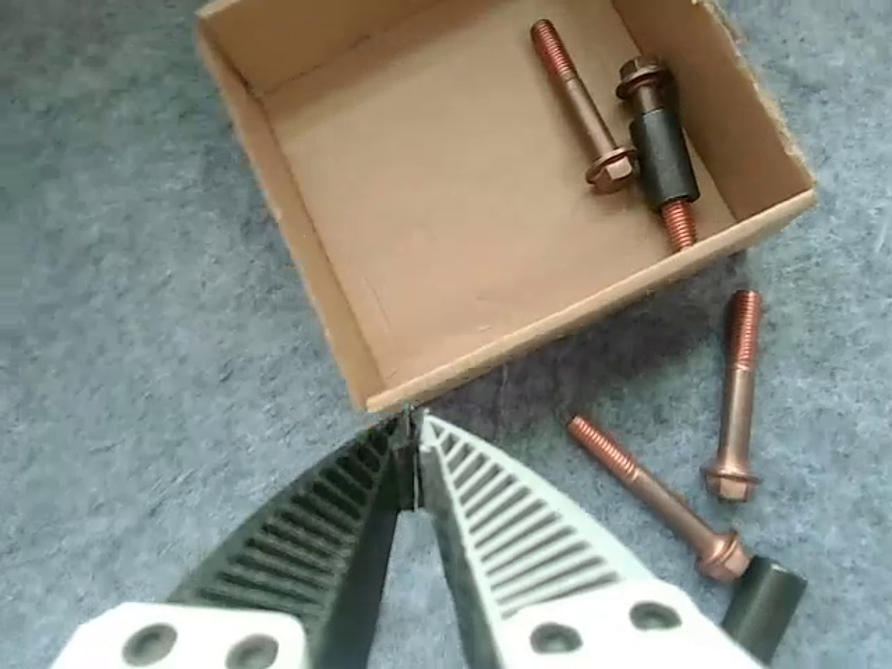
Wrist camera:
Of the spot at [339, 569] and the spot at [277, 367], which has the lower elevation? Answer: The spot at [277, 367]
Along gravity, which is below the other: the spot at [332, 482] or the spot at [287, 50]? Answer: The spot at [287, 50]
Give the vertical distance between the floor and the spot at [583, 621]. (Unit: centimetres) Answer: 16.9cm
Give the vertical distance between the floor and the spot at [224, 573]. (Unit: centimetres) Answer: 16.2cm
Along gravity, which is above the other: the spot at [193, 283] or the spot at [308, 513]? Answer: The spot at [308, 513]
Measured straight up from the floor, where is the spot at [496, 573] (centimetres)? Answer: 15.8cm
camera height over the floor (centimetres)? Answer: 24.6cm
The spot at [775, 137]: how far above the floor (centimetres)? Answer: 4.6cm
